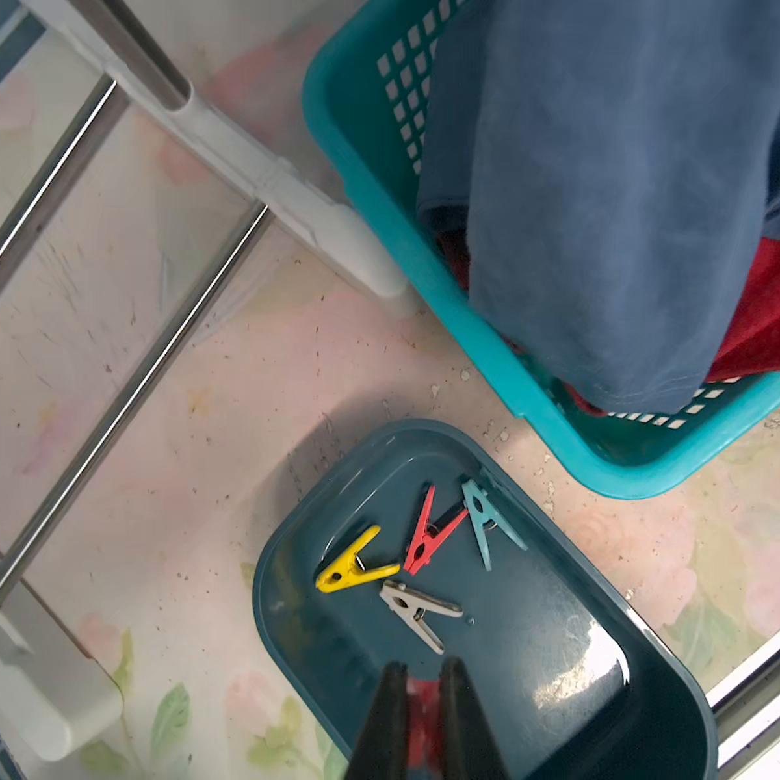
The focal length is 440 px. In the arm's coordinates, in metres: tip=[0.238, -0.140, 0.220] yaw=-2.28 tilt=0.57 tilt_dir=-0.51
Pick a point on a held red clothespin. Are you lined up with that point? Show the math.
Held red clothespin: pixel (425, 715)
Spot straight below the gripper: (463, 526)
Gap right in the image: about 0.001 m
Gap up in the image: about -0.003 m
Image right, in the arm's axes = (cos(yaw), sin(yaw)) = (cos(-2.28), sin(-2.28)) = (-0.651, -0.759)
Image up, in the arm's axes = (-sin(yaw), cos(yaw)) = (0.759, -0.651)
Move = gap right * image right + gap up * image up = 0.001 * (-0.651, -0.759) + (-0.003) * (0.759, -0.651) = (-0.003, 0.001) m
Goal = tip + move = (0.238, -0.140) + (-0.003, 0.001) = (0.235, -0.139) m
Length of the move = sqrt((-0.003)^2 + 0.001^2) = 0.003 m
Lined up (within 0.02 m)? 0.003 < 0.02, so yes
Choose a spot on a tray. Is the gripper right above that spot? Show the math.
Tray: pixel (557, 649)
Spot straight below the gripper: (463, 526)
Gap right in the image: about 0.059 m
Gap up in the image: about -0.072 m
Image right, in the arm's axes = (cos(yaw), sin(yaw)) = (cos(-2.28), sin(-2.28)) = (-0.651, -0.759)
Image up, in the arm's axes = (-sin(yaw), cos(yaw)) = (0.759, -0.651)
Move = gap right * image right + gap up * image up = 0.059 * (-0.651, -0.759) + (-0.072) * (0.759, -0.651) = (-0.093, 0.002) m
Goal = tip + move = (0.238, -0.140) + (-0.093, 0.002) = (0.145, -0.138) m
Length of the move = sqrt((-0.093)^2 + 0.002^2) = 0.093 m
Lined up (within 0.02 m)? 0.093 >= 0.02, so no
